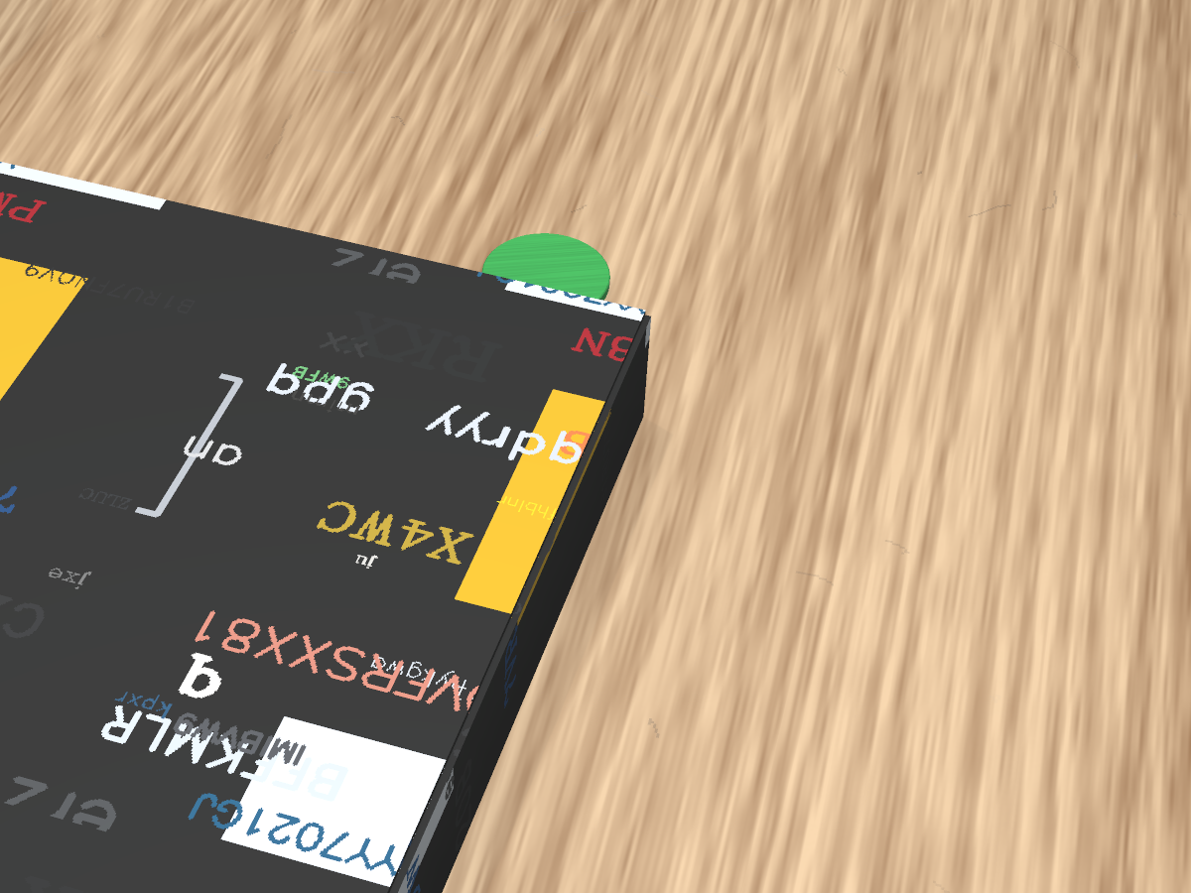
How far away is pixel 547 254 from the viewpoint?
0.414m

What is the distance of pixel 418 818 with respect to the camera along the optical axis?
300 millimetres

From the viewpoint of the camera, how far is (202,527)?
1.098ft

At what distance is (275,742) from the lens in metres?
0.307

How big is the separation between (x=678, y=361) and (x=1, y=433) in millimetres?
116

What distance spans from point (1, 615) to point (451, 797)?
6.8 cm

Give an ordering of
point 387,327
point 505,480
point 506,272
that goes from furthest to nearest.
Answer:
point 506,272
point 387,327
point 505,480

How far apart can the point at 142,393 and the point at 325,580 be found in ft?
0.158

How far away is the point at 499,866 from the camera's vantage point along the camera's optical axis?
0.323 metres

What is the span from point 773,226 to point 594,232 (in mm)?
33

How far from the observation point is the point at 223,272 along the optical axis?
0.375 metres

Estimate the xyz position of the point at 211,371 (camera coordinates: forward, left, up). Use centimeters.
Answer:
(35.8, 5.9, 1.1)

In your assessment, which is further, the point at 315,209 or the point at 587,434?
the point at 315,209

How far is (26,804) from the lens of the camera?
0.299m

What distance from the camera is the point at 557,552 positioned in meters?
0.342

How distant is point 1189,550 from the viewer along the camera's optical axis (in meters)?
0.372

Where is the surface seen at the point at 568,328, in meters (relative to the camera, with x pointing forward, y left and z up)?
(0.368, 0.004, 0.019)

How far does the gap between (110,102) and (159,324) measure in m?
0.095

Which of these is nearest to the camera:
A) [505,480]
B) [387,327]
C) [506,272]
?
[505,480]

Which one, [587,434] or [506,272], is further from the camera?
[506,272]

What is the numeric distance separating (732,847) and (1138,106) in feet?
0.654

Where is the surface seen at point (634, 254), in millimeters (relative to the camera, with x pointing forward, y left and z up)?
(419, -7, 34)

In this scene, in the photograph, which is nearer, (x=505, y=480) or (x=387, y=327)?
(x=505, y=480)
